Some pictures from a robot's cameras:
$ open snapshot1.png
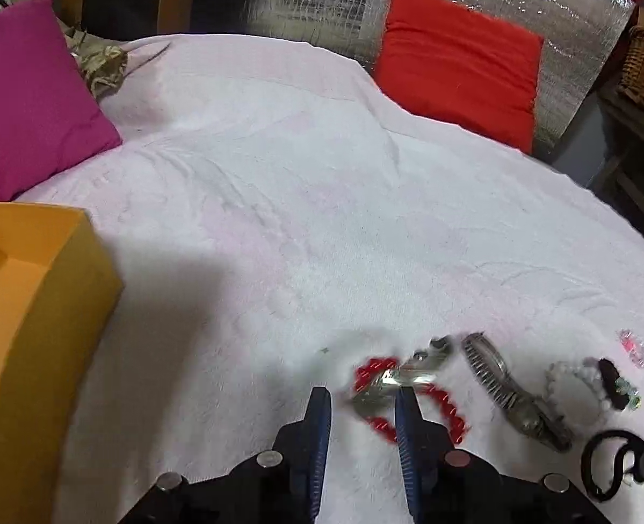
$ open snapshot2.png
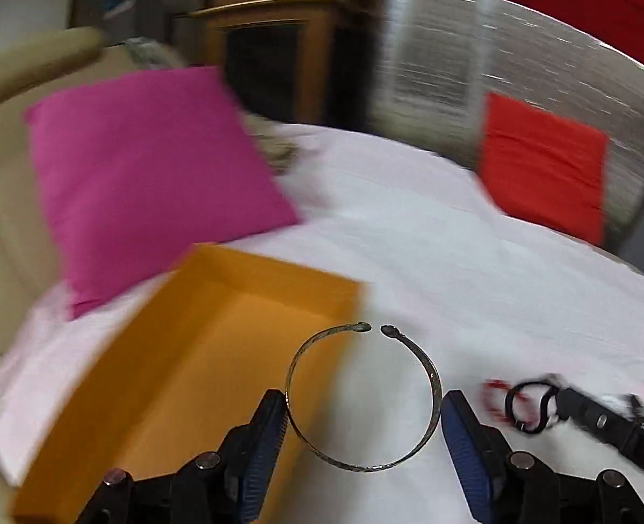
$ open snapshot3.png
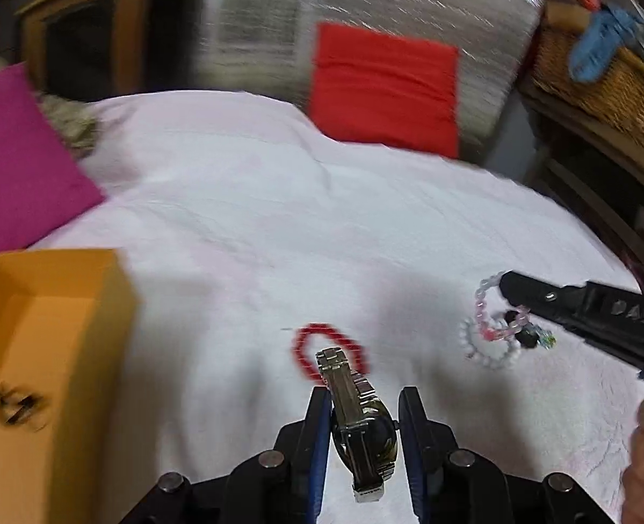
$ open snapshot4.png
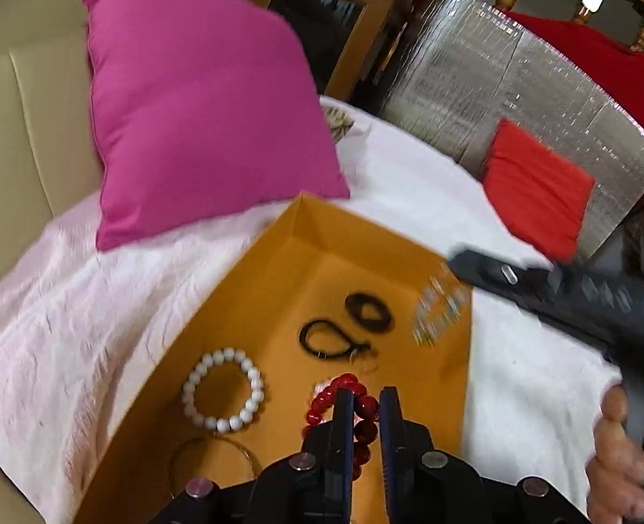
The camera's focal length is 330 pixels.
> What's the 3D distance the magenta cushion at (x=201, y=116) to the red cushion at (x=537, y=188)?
about 947 mm
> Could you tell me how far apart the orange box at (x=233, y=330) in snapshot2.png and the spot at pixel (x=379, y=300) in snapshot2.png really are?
about 173 mm
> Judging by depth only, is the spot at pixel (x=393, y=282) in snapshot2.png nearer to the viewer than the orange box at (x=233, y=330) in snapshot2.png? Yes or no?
no
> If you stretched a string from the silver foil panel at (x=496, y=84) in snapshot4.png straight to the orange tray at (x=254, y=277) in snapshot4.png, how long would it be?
about 1029 mm
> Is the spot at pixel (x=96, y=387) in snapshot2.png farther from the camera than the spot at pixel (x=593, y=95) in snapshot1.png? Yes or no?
no
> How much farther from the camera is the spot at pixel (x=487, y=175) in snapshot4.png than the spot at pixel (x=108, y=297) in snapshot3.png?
676 mm
